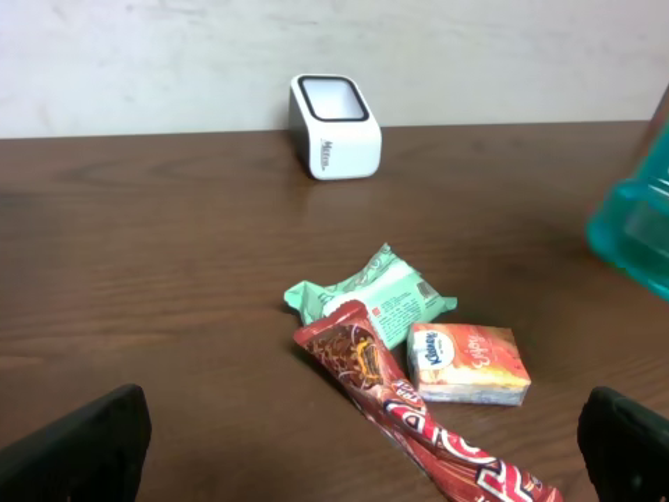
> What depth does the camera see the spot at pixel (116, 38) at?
51.0 cm
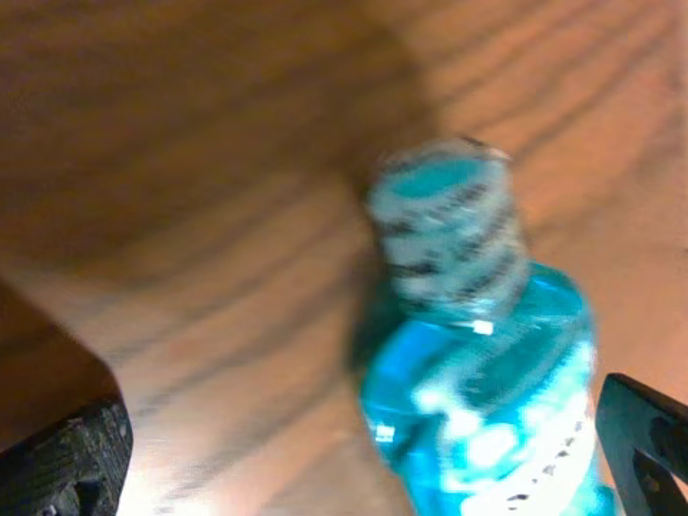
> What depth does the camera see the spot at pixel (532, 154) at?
16.1 cm
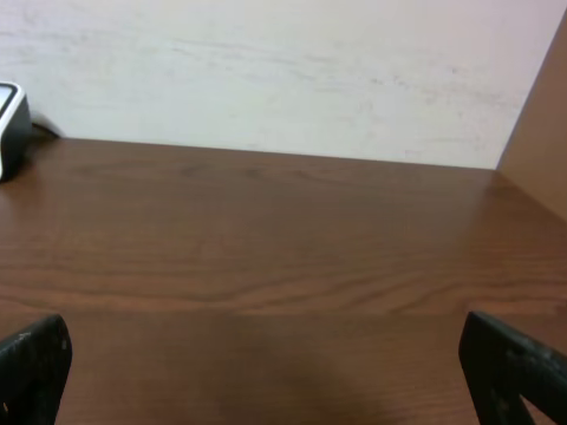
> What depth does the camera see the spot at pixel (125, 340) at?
27.3 cm
